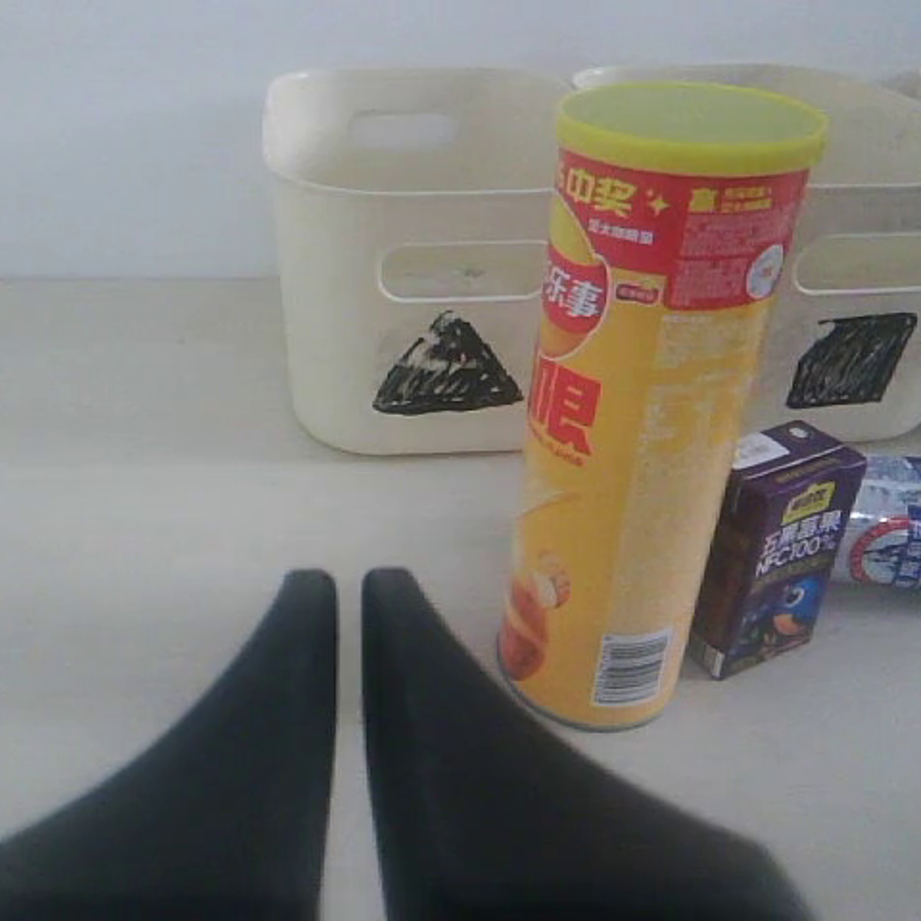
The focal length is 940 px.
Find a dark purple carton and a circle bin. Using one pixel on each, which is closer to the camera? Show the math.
Dark purple carton: at (793, 480), depth ≈ 30.7 cm
Circle bin: at (409, 173), depth ≈ 63.8 cm
Comparison: 30.7 < 63.8
Closer to the camera: dark purple carton
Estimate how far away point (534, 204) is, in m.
0.399
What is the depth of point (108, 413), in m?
0.525
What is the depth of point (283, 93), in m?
0.562
